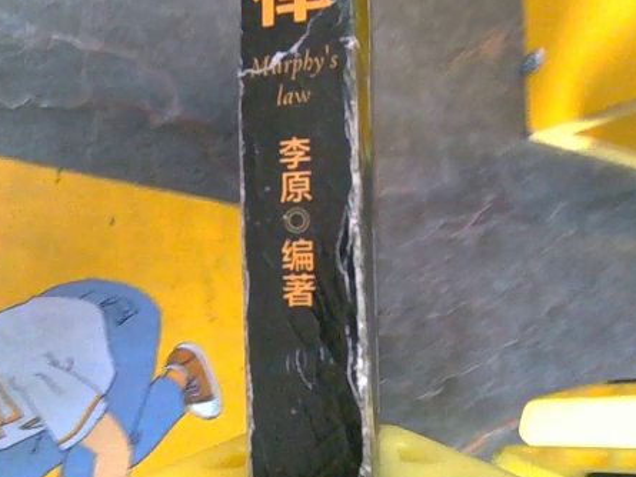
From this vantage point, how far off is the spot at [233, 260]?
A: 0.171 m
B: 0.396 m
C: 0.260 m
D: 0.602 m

A

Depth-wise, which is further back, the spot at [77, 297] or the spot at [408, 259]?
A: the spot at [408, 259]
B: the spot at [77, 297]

A

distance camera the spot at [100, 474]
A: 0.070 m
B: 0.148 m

B

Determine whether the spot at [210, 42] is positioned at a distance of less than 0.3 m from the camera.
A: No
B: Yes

B

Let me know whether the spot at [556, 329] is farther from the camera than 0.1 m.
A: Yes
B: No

A

